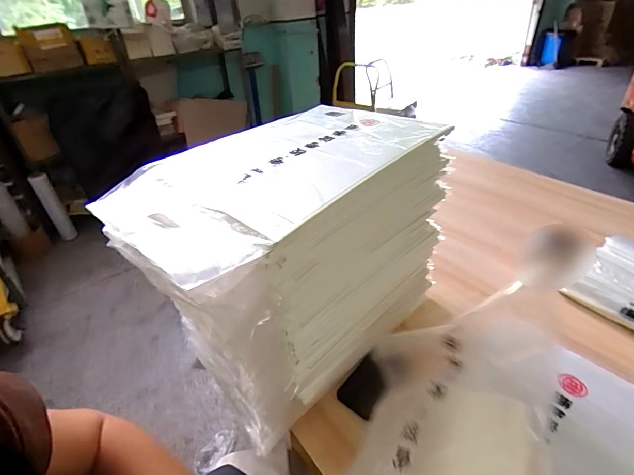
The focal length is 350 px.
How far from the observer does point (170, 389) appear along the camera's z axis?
152.7 cm

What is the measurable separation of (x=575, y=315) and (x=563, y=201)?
558 millimetres

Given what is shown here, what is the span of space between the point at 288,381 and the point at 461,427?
246 millimetres

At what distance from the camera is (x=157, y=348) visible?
168.8 cm

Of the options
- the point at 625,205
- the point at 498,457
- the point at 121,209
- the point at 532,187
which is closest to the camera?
the point at 498,457

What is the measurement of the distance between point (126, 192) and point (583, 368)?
2.670 feet

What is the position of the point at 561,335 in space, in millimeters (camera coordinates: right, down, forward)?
(485, 195, 695)

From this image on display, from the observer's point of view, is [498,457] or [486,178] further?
[486,178]

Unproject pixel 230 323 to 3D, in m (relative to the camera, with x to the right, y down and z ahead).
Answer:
(-0.089, 0.089, 0.360)

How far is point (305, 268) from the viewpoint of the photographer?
0.420 meters

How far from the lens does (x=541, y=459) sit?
349 millimetres

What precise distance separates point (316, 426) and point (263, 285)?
34.3 centimetres

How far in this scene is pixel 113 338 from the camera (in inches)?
67.83

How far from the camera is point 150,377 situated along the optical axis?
156.0 centimetres

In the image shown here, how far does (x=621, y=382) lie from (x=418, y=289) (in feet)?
1.219

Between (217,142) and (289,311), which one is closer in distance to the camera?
(289,311)

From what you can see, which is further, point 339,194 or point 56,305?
point 56,305

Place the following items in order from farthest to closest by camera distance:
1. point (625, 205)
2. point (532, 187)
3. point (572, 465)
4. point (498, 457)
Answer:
point (532, 187), point (625, 205), point (572, 465), point (498, 457)

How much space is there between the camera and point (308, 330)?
0.505 m

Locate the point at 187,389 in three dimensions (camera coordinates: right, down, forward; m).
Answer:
(-0.567, 0.662, 1.531)

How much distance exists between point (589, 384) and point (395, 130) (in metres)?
0.557

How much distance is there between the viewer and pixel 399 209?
553 millimetres

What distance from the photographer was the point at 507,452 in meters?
0.333
